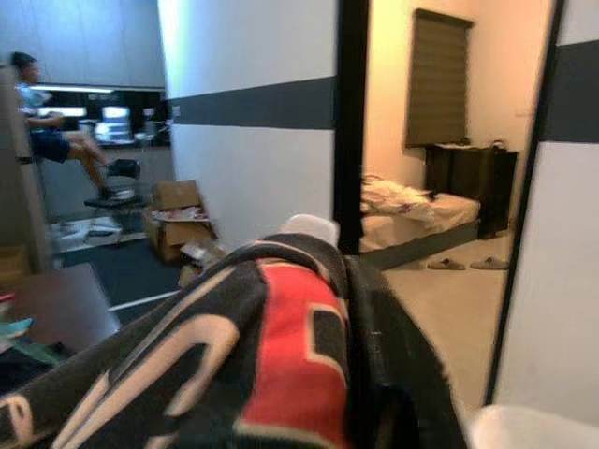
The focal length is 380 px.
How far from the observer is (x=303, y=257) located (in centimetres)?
8.7

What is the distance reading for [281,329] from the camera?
67mm

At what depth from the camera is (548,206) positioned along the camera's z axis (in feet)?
2.984

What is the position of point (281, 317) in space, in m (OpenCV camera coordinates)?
(-0.003, 0.018, 0.068)

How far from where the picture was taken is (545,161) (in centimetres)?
90.1

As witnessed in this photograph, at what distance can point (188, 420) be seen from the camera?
78 mm

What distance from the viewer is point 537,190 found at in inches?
36.40

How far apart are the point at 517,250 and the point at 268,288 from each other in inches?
42.82

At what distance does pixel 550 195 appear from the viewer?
2.964 feet

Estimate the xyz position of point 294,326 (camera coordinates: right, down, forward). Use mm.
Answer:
(-1, 19, 67)

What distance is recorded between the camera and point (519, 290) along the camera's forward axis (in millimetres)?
1005

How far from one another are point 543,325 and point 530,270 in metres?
0.144

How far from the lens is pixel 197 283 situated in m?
0.082

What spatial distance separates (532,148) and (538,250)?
0.831 feet

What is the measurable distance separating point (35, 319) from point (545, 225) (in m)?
1.156

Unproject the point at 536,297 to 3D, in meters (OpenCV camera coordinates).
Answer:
(0.609, 0.204, 0.975)
